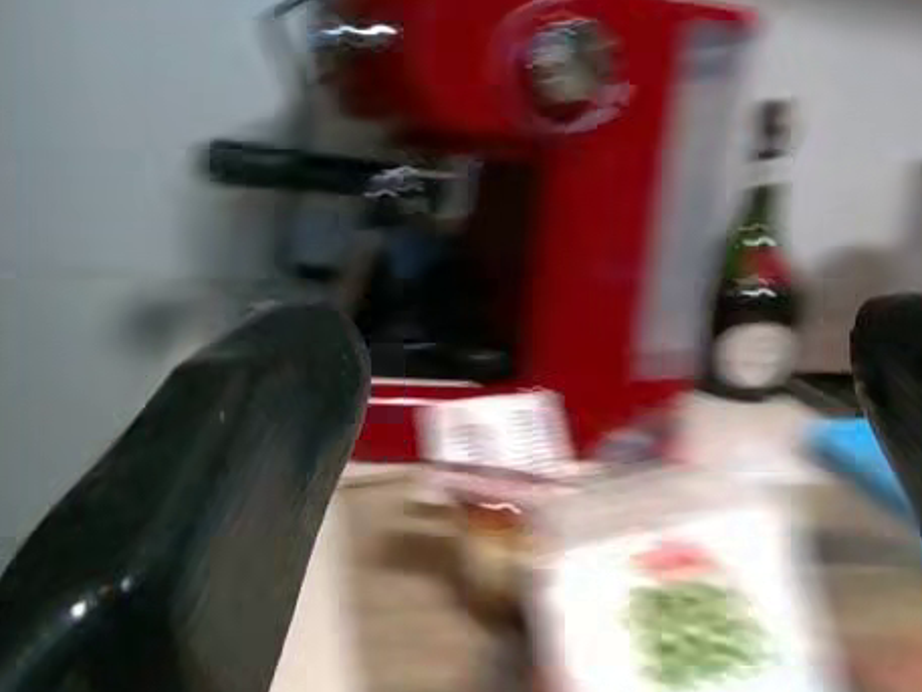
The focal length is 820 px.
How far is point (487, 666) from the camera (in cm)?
26.8
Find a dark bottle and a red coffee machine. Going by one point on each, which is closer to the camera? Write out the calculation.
Dark bottle: pixel (759, 305), depth ≈ 63.9 cm
Red coffee machine: pixel (463, 73), depth ≈ 40.1 cm
Depths: 40.1 < 63.9
Answer: red coffee machine
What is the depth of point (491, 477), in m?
0.38
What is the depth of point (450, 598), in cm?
30.2
